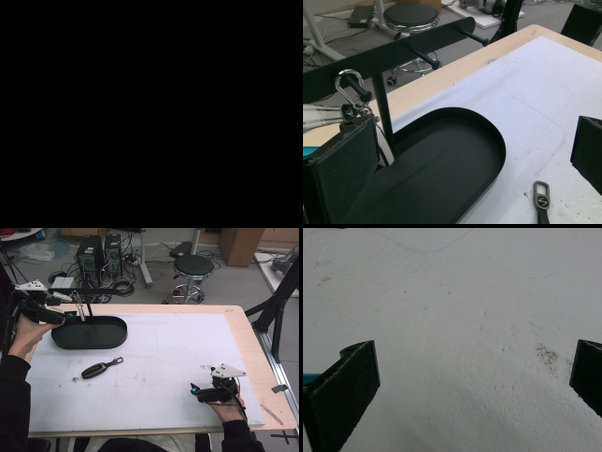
3D dist the spot at pixel (x=491, y=138) to the spot at pixel (x=458, y=95) ... 5 inches
nearer the camera, the black rack at (x=379, y=58) or the spot at pixel (x=335, y=51) ... the black rack at (x=379, y=58)
which farther the spot at pixel (x=416, y=51) or the spot at pixel (x=491, y=138) ... the spot at pixel (x=491, y=138)
depth reading for the spot at pixel (x=458, y=95) ... 17 inches
estimated depth of the spot at pixel (x=405, y=58) ... 8 inches
farther from camera (the spot at pixel (x=339, y=43) vs the spot at pixel (x=512, y=120)) ... the spot at pixel (x=339, y=43)
